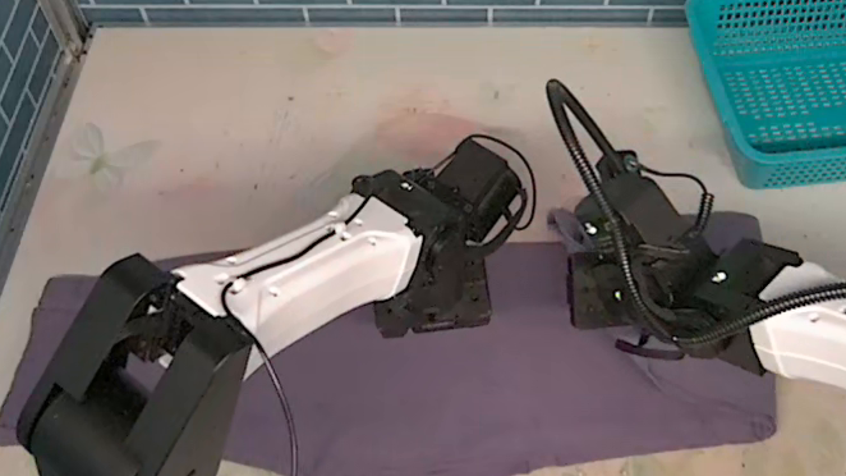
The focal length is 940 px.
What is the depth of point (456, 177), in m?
0.75
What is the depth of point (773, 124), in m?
1.14
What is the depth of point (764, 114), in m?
1.15
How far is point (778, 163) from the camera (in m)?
1.00
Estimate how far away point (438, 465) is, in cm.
86.0
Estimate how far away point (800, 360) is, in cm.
58.3
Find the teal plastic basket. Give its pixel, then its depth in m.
(818, 106), 1.159 m
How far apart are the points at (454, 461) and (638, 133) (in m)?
0.46
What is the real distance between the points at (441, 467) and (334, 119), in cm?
44.9
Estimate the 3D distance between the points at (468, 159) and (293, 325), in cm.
24.1
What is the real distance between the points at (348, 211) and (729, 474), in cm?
48.2
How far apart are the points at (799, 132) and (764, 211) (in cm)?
14.5
